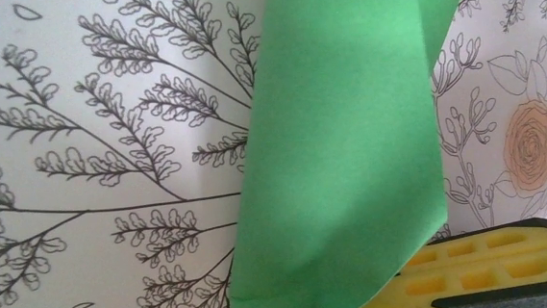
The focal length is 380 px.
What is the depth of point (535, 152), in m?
0.161
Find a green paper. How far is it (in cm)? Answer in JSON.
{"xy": [341, 201], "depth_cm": 8.3}
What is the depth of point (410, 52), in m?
0.080
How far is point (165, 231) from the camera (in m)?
0.089
